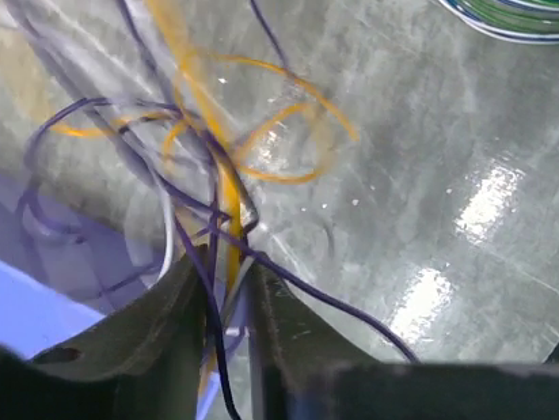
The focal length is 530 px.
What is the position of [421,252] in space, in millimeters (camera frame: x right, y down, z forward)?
(69, 21, 266)

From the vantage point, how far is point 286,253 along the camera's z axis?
0.918ft

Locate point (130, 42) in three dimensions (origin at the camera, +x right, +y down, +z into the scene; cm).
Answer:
(-7.7, -8.7, 27.0)

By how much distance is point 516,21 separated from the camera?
231 millimetres

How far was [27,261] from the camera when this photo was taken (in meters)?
0.233

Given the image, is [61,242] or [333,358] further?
[61,242]

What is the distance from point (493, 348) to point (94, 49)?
0.839 ft

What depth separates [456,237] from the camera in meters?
0.261

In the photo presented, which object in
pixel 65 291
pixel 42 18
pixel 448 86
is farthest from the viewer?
pixel 42 18

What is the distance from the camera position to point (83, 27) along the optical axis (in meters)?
0.273

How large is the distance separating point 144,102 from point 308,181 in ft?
0.314

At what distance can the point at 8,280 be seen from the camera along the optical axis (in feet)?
1.026

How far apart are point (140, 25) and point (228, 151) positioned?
0.079 metres

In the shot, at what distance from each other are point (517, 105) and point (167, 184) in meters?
0.175

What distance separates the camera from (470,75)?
9.59 inches

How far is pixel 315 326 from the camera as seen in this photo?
9.3cm

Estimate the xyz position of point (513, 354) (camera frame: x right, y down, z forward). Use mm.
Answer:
(115, 71, 269)

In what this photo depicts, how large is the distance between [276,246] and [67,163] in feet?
0.416

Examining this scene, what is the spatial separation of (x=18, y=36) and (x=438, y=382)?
0.310 metres

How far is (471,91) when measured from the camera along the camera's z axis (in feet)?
0.804

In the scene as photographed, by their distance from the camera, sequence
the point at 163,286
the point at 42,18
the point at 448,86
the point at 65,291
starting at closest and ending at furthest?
the point at 163,286 < the point at 65,291 < the point at 448,86 < the point at 42,18

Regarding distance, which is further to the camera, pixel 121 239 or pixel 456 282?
pixel 121 239

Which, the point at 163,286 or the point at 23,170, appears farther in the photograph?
the point at 23,170
